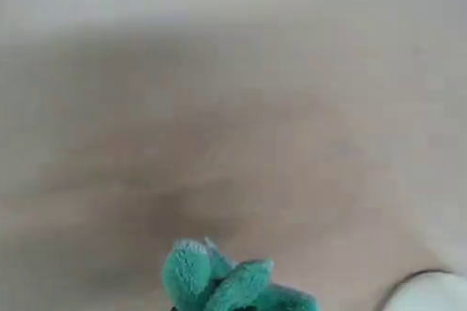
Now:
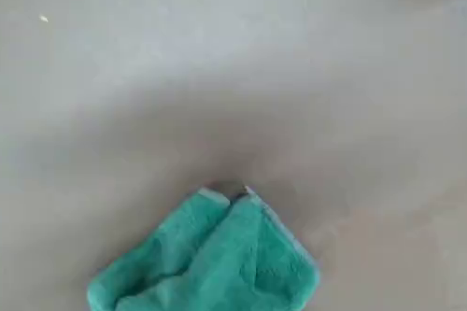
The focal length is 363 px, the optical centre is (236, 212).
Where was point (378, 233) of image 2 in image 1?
[20, 176]
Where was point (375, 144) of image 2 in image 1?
[1, 89]
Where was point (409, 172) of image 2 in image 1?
[45, 124]
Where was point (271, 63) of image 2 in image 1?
out of view
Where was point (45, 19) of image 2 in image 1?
out of view
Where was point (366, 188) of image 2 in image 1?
out of view
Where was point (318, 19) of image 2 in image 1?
out of view
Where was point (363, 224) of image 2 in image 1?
[2, 165]
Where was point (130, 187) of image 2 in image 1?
out of view
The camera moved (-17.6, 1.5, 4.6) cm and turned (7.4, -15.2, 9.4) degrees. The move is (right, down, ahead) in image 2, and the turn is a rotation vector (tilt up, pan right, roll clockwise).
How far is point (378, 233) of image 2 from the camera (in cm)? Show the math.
Same point in image 1: (20, 176)
Lens distortion: small
Corrected for the turn = (20, 176) rotated by (-7.4, 15.2, -9.4) degrees = (136, 249)
Parallax in x = 136 - 378 = -242 px
Pixels from centre = 136 - 236 = -100 px
Depth = (focal length * move right - pixels from centre * move ahead) / parallax = (363 * (-17.6) - (-100) * 4.6) / (-242) = (-6388.8 - (-460)) / (-242) = -5928.8 / (-242) = 24.5 cm
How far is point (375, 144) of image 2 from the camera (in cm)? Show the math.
Same point in image 1: (1, 89)
Lens distortion: small
Corrected for the turn = (1, 89) rotated by (-7.4, 15.2, -9.4) degrees = (114, 177)
Parallax in x = 114 - 375 = -261 px
Pixels from centre = 114 - 236 = -122 px
Depth = (focal length * move right - pixels from centre * move ahead) / parallax = (363 * (-17.6) - (-122) * 4.6) / (-261) = (-6388.8 - (-561.2)) / (-261) = -5827.6 / (-261) = 22.3 cm
